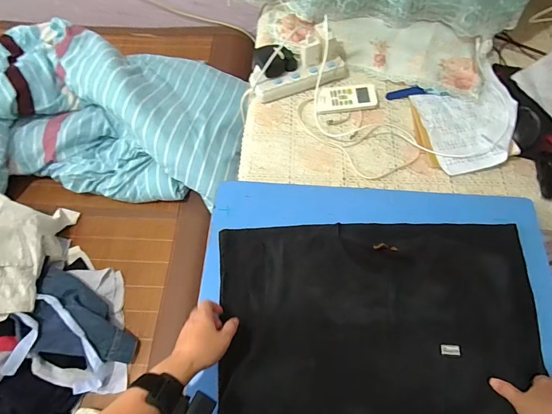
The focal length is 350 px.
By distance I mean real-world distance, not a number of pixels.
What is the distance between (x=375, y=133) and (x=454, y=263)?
12.17 inches

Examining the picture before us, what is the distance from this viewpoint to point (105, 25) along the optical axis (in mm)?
1341

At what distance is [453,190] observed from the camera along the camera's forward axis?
687mm

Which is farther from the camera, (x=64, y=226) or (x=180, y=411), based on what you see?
(x=64, y=226)

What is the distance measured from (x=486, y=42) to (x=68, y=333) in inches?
45.32

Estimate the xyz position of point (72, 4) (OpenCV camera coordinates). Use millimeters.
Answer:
(-714, -710, 1295)

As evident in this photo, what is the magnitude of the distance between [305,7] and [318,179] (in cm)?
39.7

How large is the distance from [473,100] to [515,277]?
402 millimetres

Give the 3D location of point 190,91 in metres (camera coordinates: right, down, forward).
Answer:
(-0.246, -0.332, 1.040)

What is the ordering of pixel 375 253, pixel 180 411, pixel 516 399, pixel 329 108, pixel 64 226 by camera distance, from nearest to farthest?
pixel 180 411 → pixel 516 399 → pixel 375 253 → pixel 329 108 → pixel 64 226

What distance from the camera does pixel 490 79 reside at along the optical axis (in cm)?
78.1

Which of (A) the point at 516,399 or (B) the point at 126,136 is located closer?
(A) the point at 516,399

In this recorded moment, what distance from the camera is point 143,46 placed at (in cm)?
134.1

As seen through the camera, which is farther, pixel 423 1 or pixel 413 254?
pixel 423 1

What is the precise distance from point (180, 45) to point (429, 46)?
89.4 cm

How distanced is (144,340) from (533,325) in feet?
2.685

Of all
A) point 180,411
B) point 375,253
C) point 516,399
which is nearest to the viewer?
point 180,411

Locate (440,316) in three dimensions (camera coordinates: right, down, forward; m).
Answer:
(0.269, 0.179, 0.559)

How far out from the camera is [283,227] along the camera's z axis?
2.018 ft

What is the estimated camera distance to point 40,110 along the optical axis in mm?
997

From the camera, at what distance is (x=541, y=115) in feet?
2.514

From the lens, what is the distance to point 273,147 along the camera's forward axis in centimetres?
73.3

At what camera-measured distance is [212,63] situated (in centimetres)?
130.5
